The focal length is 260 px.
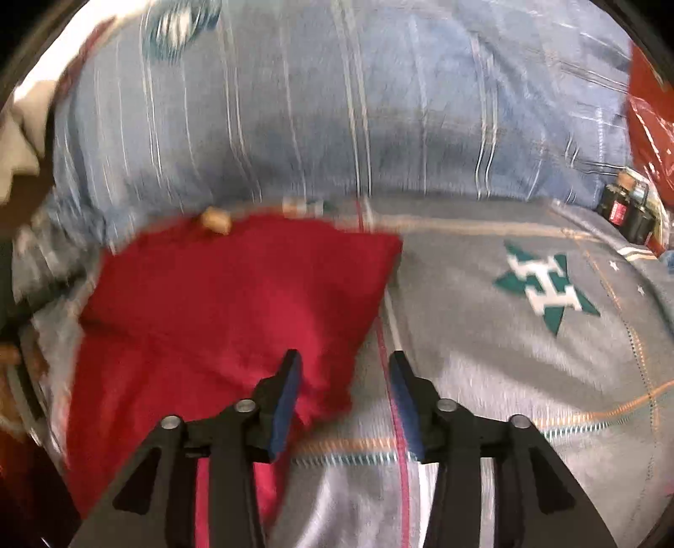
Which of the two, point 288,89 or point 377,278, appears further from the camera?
point 288,89

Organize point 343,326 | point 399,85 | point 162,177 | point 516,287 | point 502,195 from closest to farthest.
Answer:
point 343,326 < point 516,287 < point 399,85 < point 502,195 < point 162,177

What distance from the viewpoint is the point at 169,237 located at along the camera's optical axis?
0.298 m

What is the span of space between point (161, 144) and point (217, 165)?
0.380 ft

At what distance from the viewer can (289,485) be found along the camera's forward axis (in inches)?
4.84

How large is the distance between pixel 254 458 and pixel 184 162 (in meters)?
0.392

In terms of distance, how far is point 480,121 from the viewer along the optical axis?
0.223 m

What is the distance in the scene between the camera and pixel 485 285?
187 millimetres

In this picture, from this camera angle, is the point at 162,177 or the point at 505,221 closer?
the point at 505,221

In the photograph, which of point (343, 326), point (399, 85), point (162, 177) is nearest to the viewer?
point (343, 326)

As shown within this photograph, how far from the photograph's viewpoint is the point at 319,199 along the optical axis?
321 mm

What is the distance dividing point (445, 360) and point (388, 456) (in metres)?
0.071

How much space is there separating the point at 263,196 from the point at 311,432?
314mm

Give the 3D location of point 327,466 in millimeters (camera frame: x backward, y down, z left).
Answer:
(-128, 107, 9)

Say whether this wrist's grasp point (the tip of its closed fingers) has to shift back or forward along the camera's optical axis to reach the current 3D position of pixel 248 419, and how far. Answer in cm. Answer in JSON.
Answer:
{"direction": "back", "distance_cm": 6.1}

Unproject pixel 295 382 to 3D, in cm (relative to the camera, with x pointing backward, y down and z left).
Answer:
(-9.9, 3.8, 1.9)

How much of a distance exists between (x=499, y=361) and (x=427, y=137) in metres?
0.249

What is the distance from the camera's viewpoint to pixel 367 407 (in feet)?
0.485

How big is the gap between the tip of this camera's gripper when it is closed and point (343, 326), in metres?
0.032

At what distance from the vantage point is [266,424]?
0.069m

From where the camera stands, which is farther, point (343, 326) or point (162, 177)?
point (162, 177)

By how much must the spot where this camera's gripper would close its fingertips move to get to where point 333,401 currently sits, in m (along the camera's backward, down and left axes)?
(-0.006, 0.027, 0.006)

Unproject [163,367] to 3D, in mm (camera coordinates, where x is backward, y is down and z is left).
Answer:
(-175, 68, 152)

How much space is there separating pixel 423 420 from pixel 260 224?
0.259m

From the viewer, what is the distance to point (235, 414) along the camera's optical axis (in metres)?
0.069

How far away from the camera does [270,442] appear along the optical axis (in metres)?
0.064

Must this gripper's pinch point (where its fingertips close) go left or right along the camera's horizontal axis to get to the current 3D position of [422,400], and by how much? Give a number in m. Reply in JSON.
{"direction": "right", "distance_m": 0.026}
